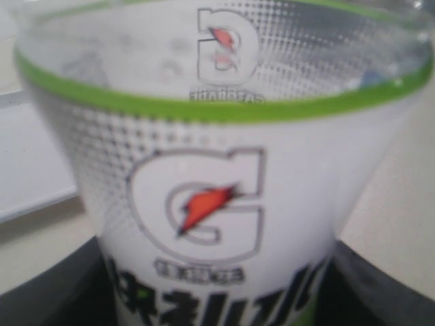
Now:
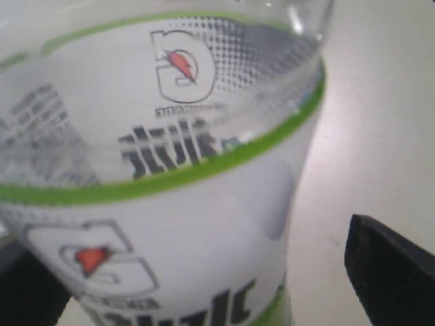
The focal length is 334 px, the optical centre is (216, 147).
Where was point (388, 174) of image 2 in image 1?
[405, 196]
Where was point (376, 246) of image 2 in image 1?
on the gripper
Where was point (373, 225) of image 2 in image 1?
on the gripper
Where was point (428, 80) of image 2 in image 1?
out of view
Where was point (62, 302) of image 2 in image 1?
on the gripper
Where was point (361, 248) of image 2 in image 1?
on the gripper
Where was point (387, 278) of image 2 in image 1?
on the gripper
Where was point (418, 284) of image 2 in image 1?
on the gripper
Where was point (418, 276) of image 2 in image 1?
on the gripper
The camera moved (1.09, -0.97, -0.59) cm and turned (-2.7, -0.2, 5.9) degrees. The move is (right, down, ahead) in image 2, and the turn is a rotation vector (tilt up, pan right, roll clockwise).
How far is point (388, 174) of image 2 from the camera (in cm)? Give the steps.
In image 1: (405, 196)
Lens distortion: small
Without the rotation = (405, 196) rotated by (2.7, 0.2, -5.9) degrees = (409, 160)
Shift in x = 409 - 388 = 21 px
Pixels from centre = 409 - 216 = 193 px
Depth = (focal length * move right - pixels from centre * move ahead) / shift = (334 * 1.09 - 193 * (-0.59)) / 21 = (364.06 - (-113.87)) / 21 = 477.93 / 21 = 22.8 cm
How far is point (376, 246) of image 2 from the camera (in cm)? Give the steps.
In image 1: it moves with the camera, so can't triangulate
Depth: about 9.9 cm
